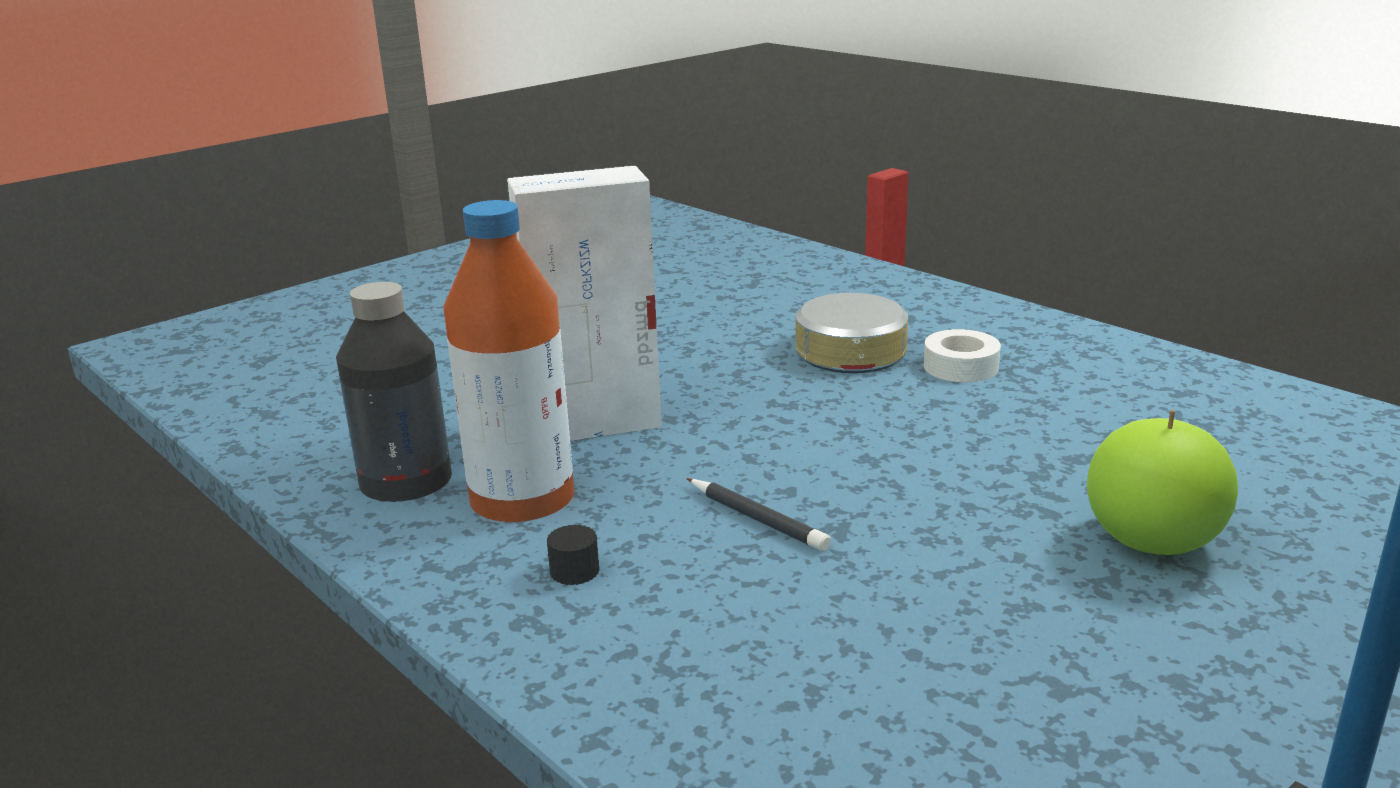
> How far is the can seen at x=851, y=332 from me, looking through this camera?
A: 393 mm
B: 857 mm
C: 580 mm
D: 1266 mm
B
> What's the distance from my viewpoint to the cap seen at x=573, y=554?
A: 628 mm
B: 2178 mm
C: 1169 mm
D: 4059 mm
A
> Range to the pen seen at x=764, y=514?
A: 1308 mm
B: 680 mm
B
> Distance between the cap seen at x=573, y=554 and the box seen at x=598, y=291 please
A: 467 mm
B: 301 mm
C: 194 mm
C
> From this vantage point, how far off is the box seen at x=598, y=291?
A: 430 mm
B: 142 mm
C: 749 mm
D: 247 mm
C
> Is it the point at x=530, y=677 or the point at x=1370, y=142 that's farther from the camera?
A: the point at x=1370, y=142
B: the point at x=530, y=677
A
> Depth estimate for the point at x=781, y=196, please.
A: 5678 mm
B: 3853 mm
B
